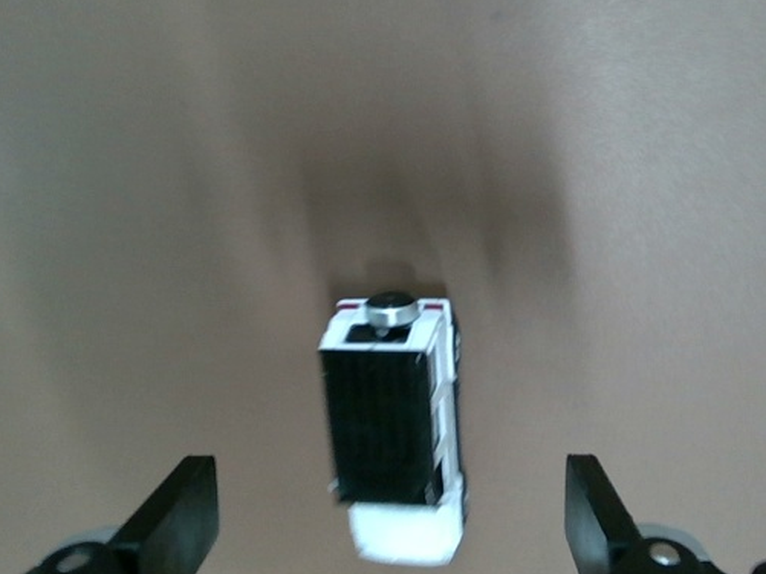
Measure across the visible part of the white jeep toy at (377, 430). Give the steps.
Actual size: about 5.6 cm
Edge pixels: (330, 433), (458, 426)
Size in the image = sqrt((458 - 330)^2 + (433 - 426)^2) = 128 px
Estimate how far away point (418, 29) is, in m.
0.23
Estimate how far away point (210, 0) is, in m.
0.24
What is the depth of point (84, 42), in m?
0.26
